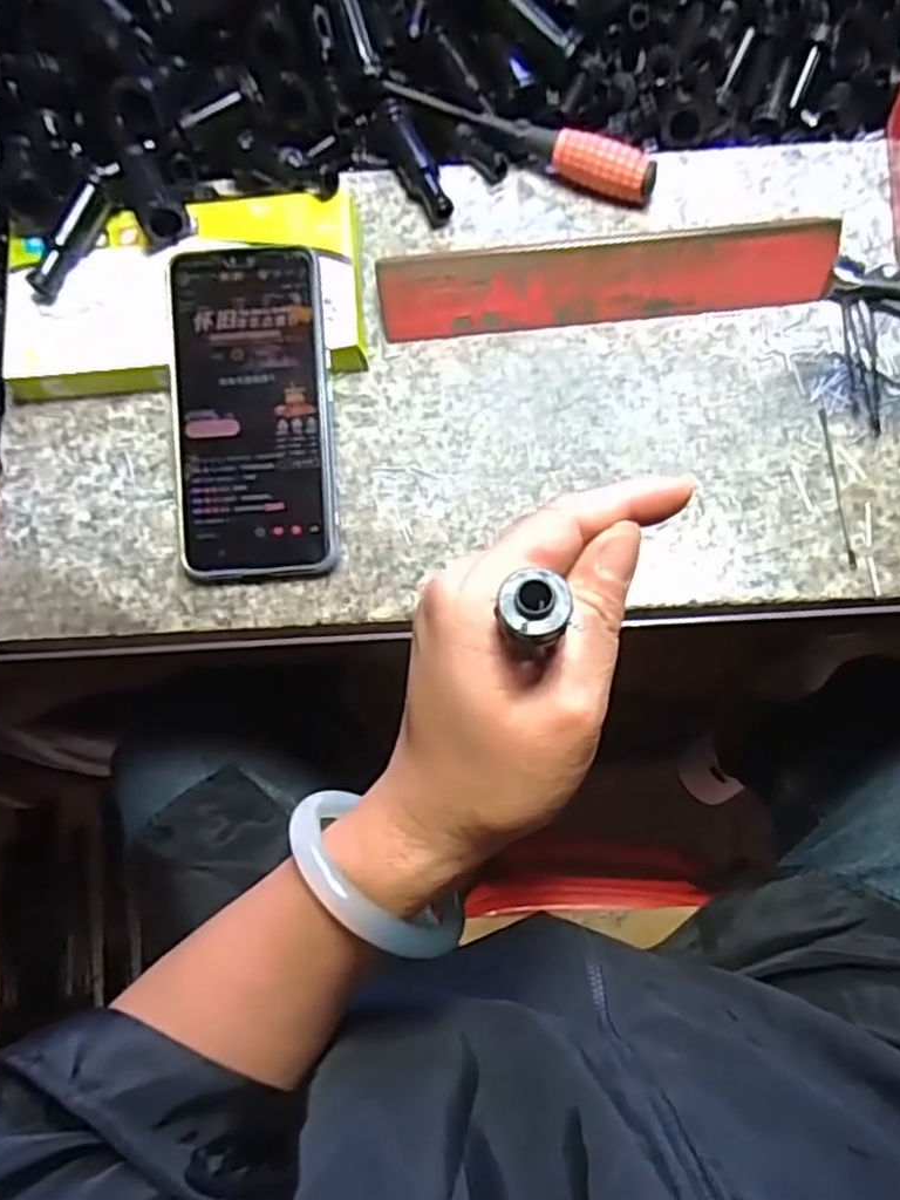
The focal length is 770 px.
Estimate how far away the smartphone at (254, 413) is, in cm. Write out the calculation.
Edge pixels: (241, 249), (262, 579)
Actual span across the view ≈ 15.9 cm
Apparent span = √((262 - 241)² + (579 - 249)²) = 331 px
Distance from the camera = focal length × actual span / apparent span = 770 × 15.9 / 331 = 37.0 cm
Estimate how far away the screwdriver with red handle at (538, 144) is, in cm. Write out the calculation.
Edge pixels: (381, 88), (655, 181)
Actual span across the view ≈ 15.3 cm
Apparent span = √((655 - 381)² + (181 - 88)²) = 289 px
Distance from the camera = focal length × actual span / apparent span = 770 × 15.3 / 289 = 40.8 cm
